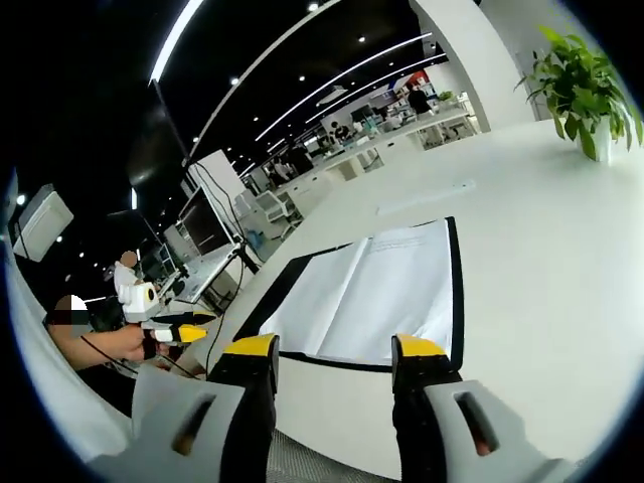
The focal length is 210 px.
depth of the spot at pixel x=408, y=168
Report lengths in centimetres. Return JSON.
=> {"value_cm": 84}
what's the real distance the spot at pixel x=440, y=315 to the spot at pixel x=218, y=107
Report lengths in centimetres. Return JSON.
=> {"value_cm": 394}
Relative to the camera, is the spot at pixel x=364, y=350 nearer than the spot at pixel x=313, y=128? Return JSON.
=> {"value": true}
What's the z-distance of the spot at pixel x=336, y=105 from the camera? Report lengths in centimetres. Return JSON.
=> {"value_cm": 511}
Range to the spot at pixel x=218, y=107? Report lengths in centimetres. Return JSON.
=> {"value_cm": 262}
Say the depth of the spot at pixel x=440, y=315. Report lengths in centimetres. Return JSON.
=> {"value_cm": 23}
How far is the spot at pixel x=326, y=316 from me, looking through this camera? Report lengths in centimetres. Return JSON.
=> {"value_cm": 35}
